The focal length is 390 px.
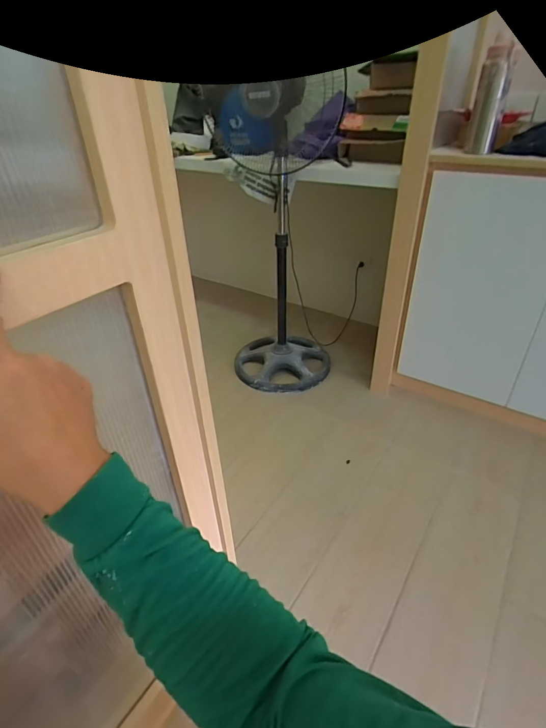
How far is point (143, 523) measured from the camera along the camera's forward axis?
283 millimetres

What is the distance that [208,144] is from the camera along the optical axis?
63.57 inches

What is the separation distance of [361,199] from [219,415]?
1.075 meters

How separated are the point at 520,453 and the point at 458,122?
99.0cm

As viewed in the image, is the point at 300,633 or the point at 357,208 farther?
the point at 357,208

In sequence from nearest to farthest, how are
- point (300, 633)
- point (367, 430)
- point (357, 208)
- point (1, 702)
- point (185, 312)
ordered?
point (300, 633) → point (185, 312) → point (1, 702) → point (367, 430) → point (357, 208)

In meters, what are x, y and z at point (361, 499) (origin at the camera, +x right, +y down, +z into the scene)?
(0.264, 0.402, 1.172)

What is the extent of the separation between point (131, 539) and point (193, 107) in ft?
6.210

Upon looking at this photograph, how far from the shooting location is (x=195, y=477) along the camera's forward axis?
0.618 metres

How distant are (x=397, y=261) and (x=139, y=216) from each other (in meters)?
1.003

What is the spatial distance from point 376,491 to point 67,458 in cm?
107.7

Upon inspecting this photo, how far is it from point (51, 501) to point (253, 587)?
175 millimetres

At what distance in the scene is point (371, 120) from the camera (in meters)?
1.235

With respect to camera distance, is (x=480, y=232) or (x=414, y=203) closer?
(x=414, y=203)

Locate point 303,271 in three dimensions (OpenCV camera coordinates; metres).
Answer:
(0.160, -0.488, 2.085)

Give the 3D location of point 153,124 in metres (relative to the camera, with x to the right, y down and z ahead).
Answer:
(-0.109, -0.219, 0.362)

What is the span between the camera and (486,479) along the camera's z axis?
1.235 meters

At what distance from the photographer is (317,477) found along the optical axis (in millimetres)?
1250

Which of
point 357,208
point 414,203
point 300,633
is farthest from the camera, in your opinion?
point 357,208

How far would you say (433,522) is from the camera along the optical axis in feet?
3.377

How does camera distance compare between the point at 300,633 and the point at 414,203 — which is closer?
the point at 300,633

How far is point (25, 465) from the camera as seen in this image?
0.252m

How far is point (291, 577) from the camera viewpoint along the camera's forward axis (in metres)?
1.034
